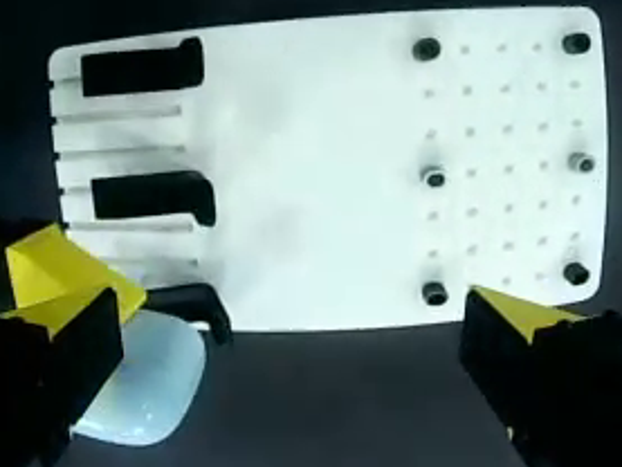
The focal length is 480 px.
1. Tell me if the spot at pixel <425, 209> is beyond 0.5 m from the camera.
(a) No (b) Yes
(a) No
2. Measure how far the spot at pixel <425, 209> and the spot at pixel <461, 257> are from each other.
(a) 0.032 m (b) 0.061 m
(a) 0.032 m
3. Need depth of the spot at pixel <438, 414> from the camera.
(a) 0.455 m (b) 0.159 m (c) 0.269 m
(c) 0.269 m
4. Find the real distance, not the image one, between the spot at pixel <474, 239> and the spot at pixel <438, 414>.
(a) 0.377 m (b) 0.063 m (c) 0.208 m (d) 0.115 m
(d) 0.115 m
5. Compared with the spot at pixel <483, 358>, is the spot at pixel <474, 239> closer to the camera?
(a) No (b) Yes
(a) No
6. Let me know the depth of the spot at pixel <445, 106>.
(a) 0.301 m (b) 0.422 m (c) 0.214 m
(c) 0.214 m
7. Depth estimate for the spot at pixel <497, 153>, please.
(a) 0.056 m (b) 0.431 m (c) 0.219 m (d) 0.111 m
(c) 0.219 m
